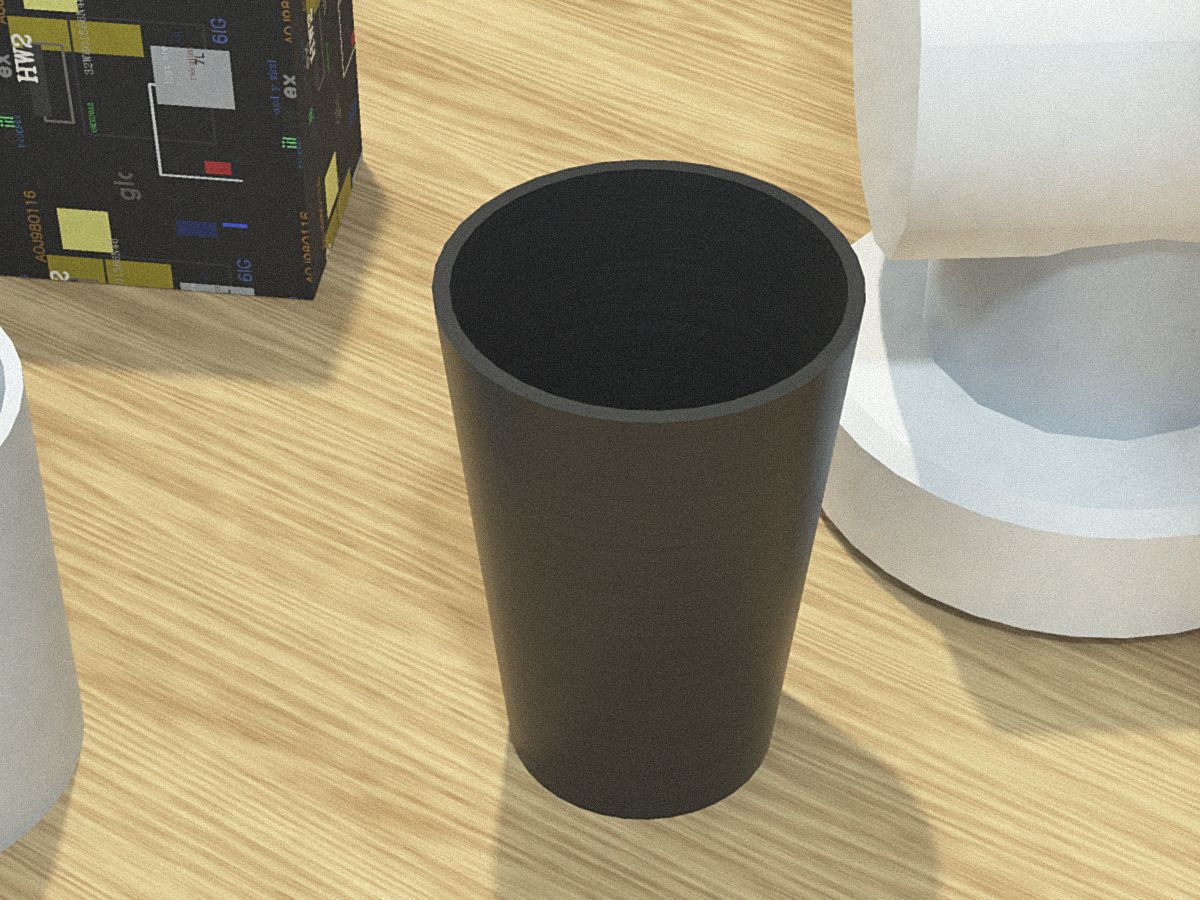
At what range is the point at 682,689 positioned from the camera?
0.476 meters

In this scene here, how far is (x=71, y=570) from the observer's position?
55.6 cm

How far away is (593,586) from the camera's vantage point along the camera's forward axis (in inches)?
17.99

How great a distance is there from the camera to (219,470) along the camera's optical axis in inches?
22.83

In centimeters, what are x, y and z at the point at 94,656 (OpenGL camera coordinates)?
(-10.2, -4.2, -53.7)

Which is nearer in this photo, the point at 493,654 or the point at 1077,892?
the point at 1077,892

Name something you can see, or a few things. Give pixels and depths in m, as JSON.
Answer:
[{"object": "cup", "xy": [645, 508], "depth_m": 0.440}]

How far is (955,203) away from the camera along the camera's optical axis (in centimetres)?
48.4

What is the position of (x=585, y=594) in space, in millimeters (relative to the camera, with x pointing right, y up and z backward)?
(-2, -25, -459)

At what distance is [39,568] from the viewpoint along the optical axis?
480 millimetres

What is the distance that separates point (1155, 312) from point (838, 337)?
98mm

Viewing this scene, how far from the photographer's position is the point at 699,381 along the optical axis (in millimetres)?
503

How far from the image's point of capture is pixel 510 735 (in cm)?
52.1

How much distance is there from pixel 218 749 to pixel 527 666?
71 mm

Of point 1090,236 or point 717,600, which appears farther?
point 1090,236

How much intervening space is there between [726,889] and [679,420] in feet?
0.355

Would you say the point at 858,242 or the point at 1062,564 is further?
the point at 858,242

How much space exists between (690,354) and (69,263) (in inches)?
7.55
